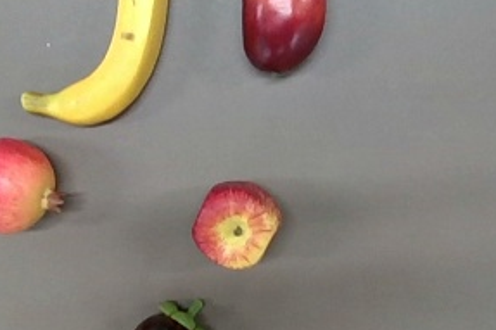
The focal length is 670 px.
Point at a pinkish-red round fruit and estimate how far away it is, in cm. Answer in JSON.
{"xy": [4, 178], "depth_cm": 51.2}
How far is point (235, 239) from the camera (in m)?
0.517
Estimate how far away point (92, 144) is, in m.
0.571
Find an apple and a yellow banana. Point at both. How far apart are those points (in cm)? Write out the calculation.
Apple: at (237, 222), depth ≈ 51.8 cm
Yellow banana: at (92, 101), depth ≈ 52.9 cm
Offset in the image plane ≈ 14.9 cm
Depth offset = 52.9 - 51.8 = 1.1 cm
Total distance = √(offset in the image plane² + depth offset²) = √(14.9² + 1.1²) = 14.9 cm
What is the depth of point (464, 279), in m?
0.579
